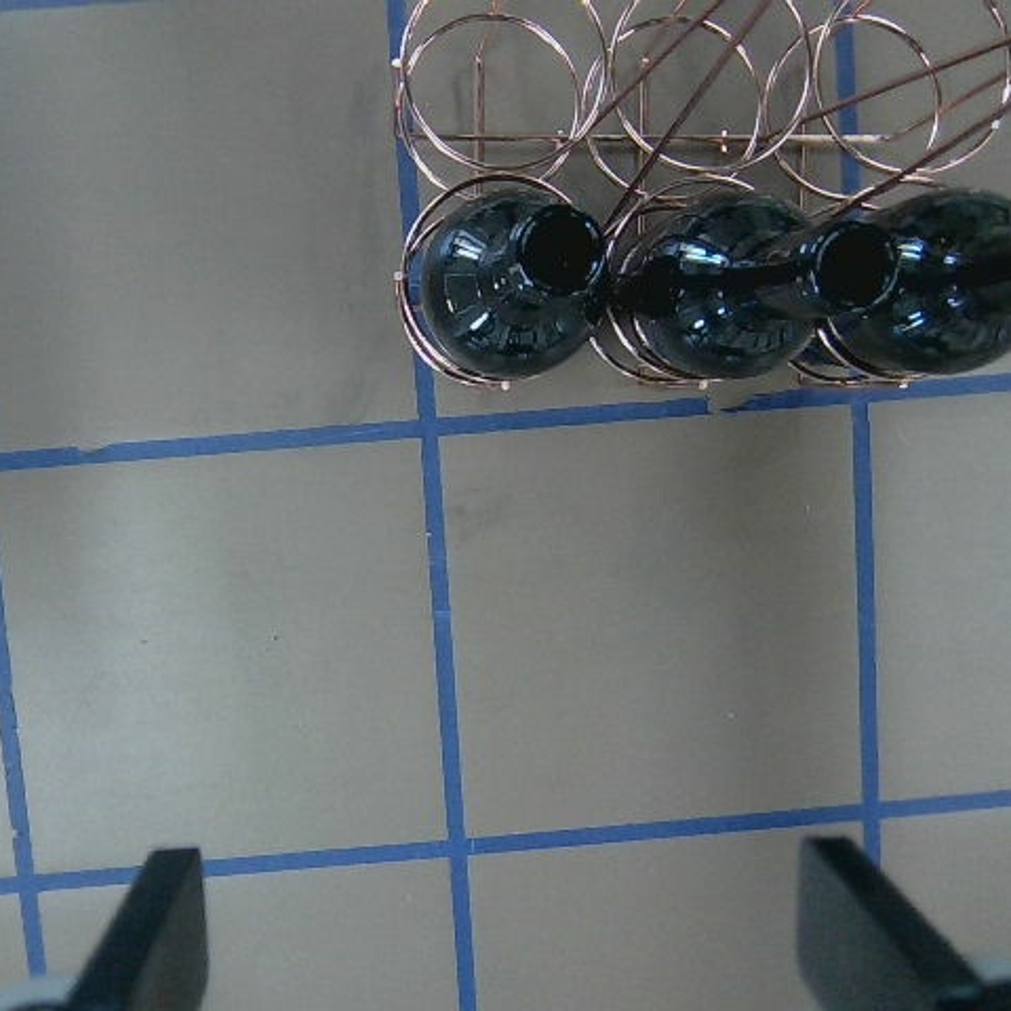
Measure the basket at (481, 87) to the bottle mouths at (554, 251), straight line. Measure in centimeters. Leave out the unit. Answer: 22.6
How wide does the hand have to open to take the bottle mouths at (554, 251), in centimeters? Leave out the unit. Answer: 2.6
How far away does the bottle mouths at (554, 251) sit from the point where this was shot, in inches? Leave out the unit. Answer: 12.9
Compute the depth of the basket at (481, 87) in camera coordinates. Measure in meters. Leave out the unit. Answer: 0.511
